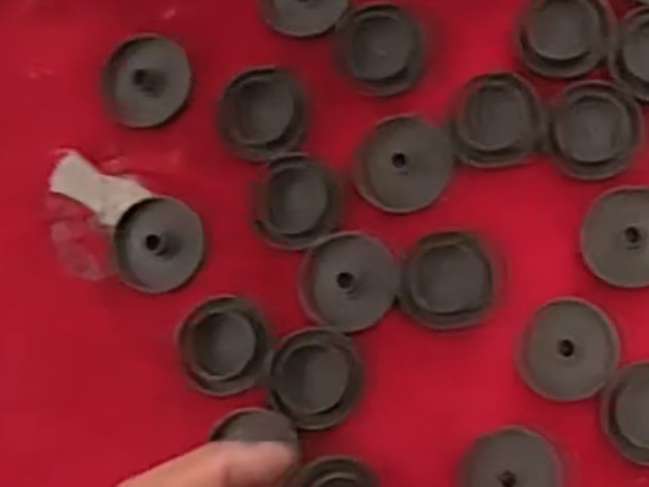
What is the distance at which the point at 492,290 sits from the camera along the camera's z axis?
0.33 meters

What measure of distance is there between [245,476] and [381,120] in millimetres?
128

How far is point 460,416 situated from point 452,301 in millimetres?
38

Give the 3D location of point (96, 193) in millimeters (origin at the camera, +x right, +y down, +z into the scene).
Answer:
(-78, -17, 381)

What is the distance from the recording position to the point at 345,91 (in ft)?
1.16

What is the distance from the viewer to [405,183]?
0.34 m

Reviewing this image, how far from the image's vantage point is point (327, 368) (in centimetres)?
34.1

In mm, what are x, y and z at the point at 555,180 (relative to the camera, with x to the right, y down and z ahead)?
(77, -21, 329)

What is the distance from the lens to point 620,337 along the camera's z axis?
1.036 feet

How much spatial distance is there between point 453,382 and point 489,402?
0.044ft

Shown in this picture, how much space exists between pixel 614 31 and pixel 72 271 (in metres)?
0.21

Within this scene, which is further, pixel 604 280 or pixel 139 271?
pixel 139 271

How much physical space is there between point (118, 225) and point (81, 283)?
2.4 cm

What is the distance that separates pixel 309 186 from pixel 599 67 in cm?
10.7

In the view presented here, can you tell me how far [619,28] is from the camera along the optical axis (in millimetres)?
328

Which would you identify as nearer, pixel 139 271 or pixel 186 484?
pixel 186 484

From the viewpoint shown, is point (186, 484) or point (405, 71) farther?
point (405, 71)

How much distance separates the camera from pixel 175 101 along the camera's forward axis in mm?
375

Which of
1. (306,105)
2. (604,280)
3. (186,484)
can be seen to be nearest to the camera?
(186,484)

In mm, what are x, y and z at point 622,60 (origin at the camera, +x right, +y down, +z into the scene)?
(99, -62, 326)

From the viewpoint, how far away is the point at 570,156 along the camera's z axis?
32.8cm

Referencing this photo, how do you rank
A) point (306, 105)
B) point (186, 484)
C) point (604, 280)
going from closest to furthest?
1. point (186, 484)
2. point (604, 280)
3. point (306, 105)

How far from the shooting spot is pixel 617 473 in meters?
0.31
